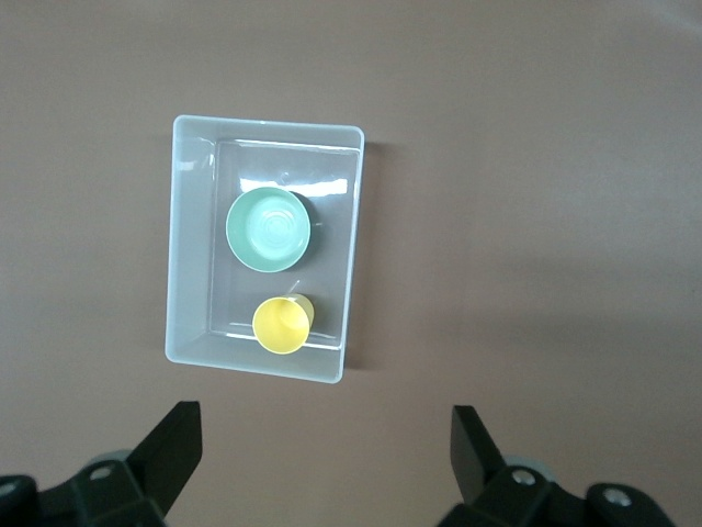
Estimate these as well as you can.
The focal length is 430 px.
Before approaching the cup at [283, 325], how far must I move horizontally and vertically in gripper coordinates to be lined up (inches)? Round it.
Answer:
Left by 3in, then down by 2in.
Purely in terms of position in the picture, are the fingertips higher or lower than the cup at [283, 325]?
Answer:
Lower.
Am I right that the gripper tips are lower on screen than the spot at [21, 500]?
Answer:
No.
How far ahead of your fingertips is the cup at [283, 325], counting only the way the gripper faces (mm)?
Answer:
413mm.
